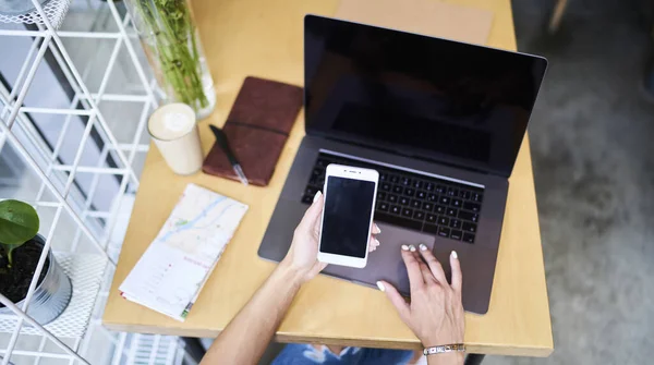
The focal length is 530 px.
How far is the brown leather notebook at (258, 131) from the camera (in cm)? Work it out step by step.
Edge pixels: (275, 80), (232, 180)
True size across the view ≈ 20.4 cm
Apparent size = √((275 − 232)² + (180 − 80)²) = 109 px
Distance = focal length × true size ÷ apparent size = 530 × 20.4 ÷ 109 = 99.2 cm
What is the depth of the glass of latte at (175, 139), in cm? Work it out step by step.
Edge pixels: (179, 102), (179, 174)
True size across the view ≈ 12.3 cm
Apparent size = 174 − 102 = 72 px
Distance = focal length × true size ÷ apparent size = 530 × 12.3 ÷ 72 = 90.5 cm
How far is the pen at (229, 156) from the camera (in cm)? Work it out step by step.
Edge pixels: (214, 125), (243, 184)
True size across the view ≈ 12.0 cm
Apparent size = √((243 − 214)² + (184 − 125)²) = 66 px
Distance = focal length × true size ÷ apparent size = 530 × 12.0 ÷ 66 = 96.4 cm
